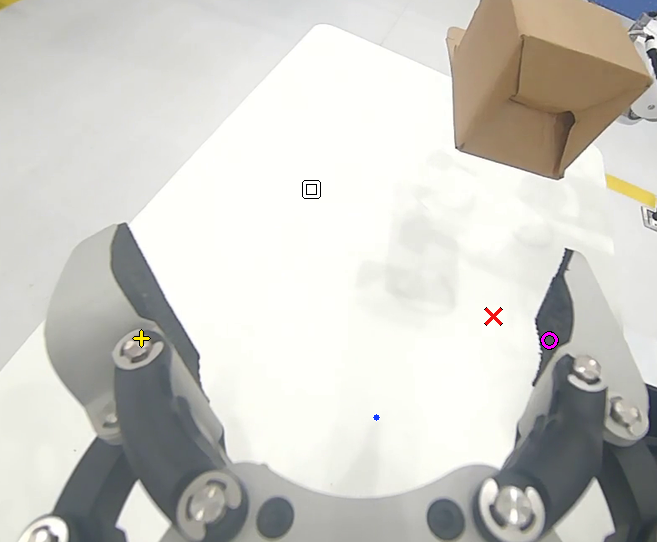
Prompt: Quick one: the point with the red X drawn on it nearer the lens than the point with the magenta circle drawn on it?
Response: No

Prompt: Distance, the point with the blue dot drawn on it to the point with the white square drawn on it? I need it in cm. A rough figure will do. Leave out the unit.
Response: 28

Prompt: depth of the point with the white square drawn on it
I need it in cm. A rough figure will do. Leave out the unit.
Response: 51

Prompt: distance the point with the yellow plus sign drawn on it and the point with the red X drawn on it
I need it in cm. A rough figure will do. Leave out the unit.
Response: 45

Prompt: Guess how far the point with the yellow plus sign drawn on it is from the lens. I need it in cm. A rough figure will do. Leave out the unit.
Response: 8

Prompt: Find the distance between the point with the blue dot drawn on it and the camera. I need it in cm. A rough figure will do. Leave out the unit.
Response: 38

